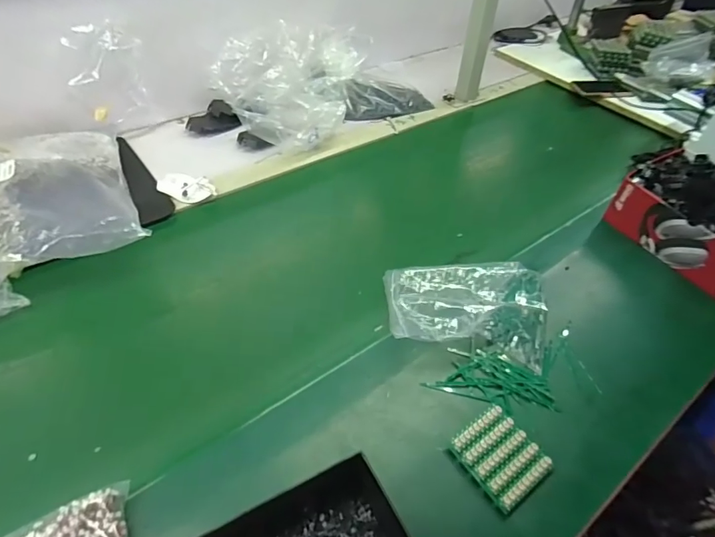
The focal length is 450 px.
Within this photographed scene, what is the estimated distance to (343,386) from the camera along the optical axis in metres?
0.545

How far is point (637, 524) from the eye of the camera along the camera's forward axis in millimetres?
724

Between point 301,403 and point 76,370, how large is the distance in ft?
0.951

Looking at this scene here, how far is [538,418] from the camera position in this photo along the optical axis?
0.524m

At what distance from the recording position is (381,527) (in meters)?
0.414

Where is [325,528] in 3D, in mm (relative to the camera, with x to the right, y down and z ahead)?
(-26, 231, 408)

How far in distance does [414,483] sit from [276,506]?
0.142 metres

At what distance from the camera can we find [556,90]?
1170 mm

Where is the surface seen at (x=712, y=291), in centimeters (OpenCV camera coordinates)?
(55.9, 3.6, 67.5)

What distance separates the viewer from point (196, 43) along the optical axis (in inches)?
36.44

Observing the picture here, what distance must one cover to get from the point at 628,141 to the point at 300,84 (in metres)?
0.807

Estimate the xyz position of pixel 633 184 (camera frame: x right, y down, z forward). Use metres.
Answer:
(0.453, -0.136, 0.711)

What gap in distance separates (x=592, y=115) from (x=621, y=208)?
0.547m

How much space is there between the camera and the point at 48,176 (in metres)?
0.735

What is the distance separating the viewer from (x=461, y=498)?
45.9 centimetres

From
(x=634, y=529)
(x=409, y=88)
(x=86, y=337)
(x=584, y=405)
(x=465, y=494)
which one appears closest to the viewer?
(x=465, y=494)

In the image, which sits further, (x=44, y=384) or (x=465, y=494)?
(x=44, y=384)

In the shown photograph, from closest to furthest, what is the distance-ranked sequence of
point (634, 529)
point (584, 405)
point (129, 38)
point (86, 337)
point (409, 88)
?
1. point (584, 405)
2. point (86, 337)
3. point (634, 529)
4. point (129, 38)
5. point (409, 88)

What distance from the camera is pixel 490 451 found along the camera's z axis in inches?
19.10

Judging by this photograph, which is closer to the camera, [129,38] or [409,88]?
[129,38]

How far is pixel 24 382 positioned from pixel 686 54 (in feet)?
4.899

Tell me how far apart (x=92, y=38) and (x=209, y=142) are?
24.6cm

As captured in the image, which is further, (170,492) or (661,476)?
(661,476)
